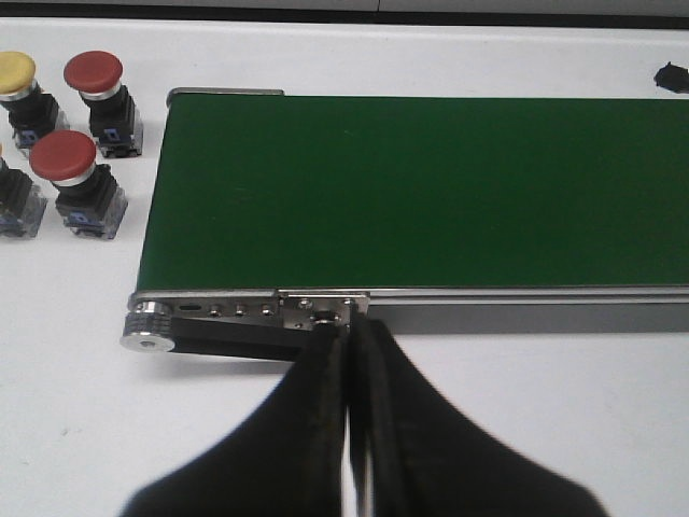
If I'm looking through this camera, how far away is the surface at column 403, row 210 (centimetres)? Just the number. 32.5
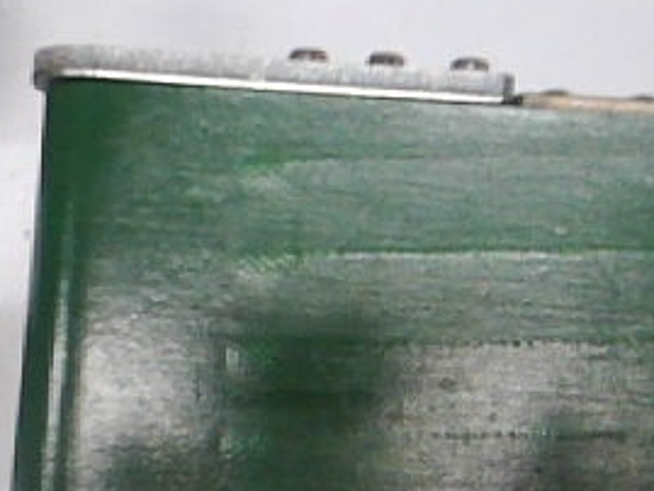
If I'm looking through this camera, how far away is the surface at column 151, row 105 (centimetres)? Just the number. 19.9
